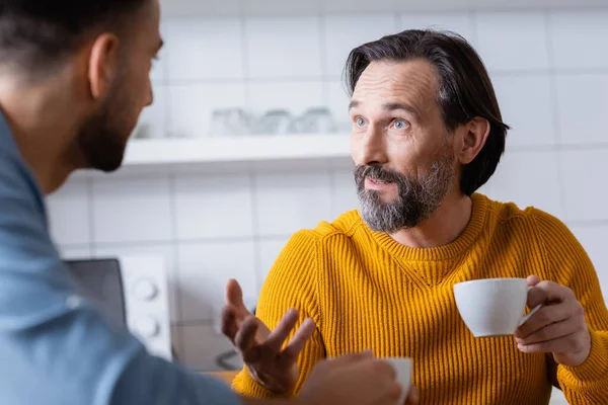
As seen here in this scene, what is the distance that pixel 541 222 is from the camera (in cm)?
155

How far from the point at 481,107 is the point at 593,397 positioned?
22.7 inches

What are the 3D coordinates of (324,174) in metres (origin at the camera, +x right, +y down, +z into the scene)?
(0.07, -0.09, 2.73)

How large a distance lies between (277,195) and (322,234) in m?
1.20

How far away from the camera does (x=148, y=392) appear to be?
1.72ft

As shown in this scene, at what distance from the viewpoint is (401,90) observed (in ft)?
5.01

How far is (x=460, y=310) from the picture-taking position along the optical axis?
107 cm

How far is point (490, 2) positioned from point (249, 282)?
1.25 meters

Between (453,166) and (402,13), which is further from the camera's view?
(402,13)

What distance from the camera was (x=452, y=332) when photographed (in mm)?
1399

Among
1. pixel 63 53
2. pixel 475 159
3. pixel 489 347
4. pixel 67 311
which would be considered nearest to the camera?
pixel 67 311

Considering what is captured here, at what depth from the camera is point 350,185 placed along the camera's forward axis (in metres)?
2.74

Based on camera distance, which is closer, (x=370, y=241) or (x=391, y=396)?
(x=391, y=396)

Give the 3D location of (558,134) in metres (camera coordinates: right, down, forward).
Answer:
(0.89, -0.24, 2.82)

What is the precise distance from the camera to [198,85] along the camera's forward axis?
2725 millimetres

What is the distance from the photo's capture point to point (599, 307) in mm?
1481

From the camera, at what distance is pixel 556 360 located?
1.27 m

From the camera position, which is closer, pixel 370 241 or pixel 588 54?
pixel 370 241

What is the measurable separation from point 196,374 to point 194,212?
6.90 ft

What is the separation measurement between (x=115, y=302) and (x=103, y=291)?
0.19 ft

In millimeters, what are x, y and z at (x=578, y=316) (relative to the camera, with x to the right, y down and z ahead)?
(402, 167, 1186)

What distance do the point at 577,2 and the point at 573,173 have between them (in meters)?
0.60

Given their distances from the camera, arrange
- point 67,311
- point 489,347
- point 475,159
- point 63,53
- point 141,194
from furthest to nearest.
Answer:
point 141,194 > point 475,159 > point 489,347 > point 63,53 > point 67,311
